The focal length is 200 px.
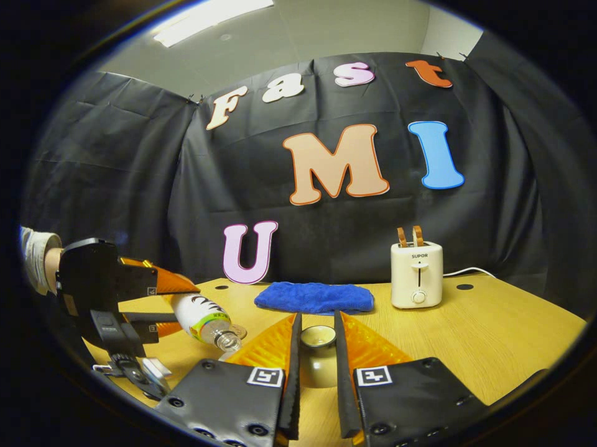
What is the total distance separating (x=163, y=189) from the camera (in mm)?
1048

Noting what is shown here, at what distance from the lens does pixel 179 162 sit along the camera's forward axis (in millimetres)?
1132

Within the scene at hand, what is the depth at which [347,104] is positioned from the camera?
732mm

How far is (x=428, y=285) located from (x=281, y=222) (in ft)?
2.023

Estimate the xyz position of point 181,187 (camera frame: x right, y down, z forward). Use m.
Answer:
(-0.722, -0.250, 1.062)

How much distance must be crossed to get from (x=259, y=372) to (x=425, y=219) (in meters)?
0.694

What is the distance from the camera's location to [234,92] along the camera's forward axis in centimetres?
112.8

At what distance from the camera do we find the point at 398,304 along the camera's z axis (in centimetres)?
39.4

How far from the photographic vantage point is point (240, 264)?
0.905m

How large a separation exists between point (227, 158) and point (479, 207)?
1.169 meters

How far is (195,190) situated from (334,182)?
2.656 feet

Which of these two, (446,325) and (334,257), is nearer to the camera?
(446,325)

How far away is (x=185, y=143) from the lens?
1.163 meters

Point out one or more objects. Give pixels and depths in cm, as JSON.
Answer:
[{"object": "teacup lid", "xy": [318, 354], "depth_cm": 10.0}, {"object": "toaster", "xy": [416, 274], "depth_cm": 36.6}]

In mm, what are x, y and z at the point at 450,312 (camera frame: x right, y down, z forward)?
(329, 225, 303)

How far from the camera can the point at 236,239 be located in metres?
0.903

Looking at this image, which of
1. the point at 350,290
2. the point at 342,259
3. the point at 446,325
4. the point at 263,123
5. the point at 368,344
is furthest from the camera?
the point at 263,123

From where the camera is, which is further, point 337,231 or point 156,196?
point 156,196
